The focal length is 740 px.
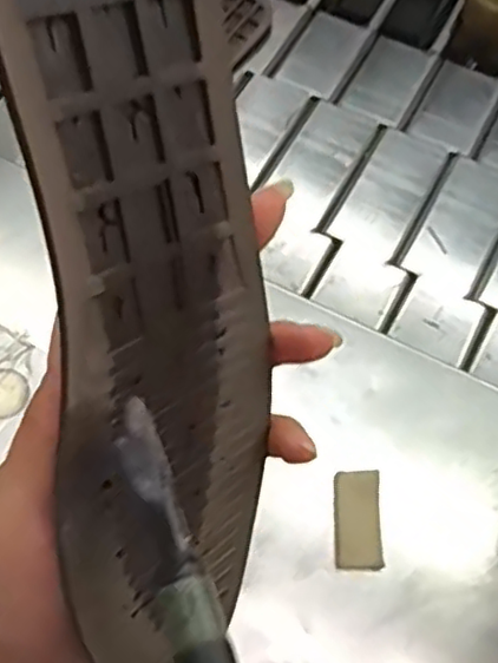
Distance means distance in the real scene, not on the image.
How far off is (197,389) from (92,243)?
5.7 centimetres

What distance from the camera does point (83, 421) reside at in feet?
0.60

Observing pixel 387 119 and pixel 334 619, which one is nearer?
pixel 334 619

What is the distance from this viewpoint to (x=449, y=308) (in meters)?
0.57

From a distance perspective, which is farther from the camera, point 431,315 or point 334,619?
point 431,315

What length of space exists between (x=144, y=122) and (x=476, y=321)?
43.6 centimetres

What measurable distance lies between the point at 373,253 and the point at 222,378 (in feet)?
1.30

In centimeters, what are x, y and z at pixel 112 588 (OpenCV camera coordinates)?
(-3.9, 7.4, 20.5)

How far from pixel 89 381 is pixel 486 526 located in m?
0.34

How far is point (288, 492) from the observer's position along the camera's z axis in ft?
1.49

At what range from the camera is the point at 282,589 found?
432 millimetres

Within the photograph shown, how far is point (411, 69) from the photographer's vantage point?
694 mm

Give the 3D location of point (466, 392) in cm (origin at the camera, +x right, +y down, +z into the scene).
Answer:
(14.2, 4.1, 49.7)

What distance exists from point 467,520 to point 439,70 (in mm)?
428

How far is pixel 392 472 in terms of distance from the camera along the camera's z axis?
46.4 cm

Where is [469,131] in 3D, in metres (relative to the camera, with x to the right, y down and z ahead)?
(0.186, -0.169, 0.660)

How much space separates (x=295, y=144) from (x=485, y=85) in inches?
7.25

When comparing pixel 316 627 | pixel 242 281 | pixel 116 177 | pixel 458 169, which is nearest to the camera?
pixel 116 177

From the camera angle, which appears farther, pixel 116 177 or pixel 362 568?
pixel 362 568

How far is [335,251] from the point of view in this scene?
0.60 metres

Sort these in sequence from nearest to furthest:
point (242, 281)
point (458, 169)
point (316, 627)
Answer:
point (242, 281)
point (316, 627)
point (458, 169)

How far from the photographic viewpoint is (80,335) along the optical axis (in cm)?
17.6

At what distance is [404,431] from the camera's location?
1.577 ft
